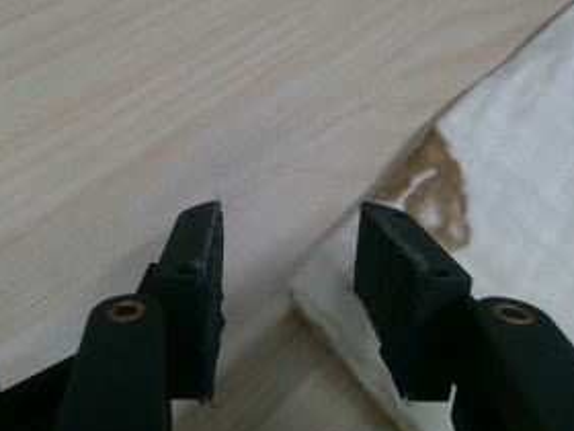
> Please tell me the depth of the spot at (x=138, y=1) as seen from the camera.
164 millimetres.
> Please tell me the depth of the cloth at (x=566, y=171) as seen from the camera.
150 millimetres.
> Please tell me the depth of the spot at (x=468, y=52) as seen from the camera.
170 millimetres.
